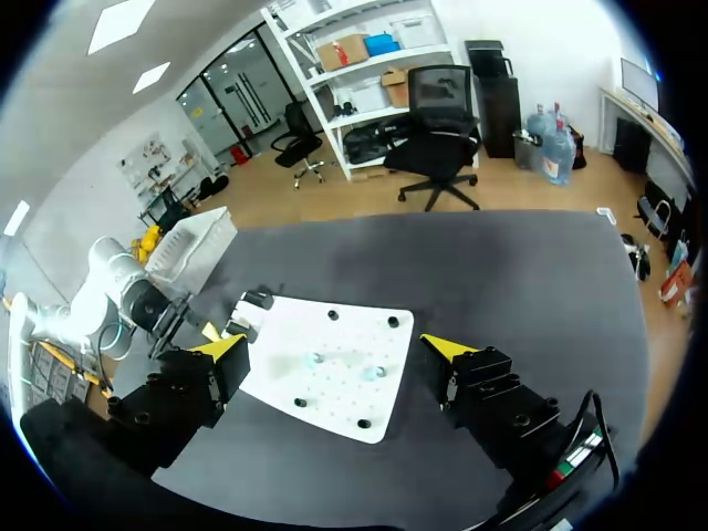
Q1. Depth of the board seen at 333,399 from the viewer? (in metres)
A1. Around 0.23 metres.

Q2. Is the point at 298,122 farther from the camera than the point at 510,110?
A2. yes

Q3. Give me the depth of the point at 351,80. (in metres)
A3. Looks like 1.66 metres.

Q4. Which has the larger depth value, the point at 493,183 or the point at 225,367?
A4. I'd go with the point at 493,183.

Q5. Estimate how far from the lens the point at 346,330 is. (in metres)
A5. The depth is 0.28 metres.

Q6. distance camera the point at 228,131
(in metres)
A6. It's 3.84 metres away.

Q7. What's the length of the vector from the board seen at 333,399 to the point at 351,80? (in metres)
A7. It's about 2.27 metres.

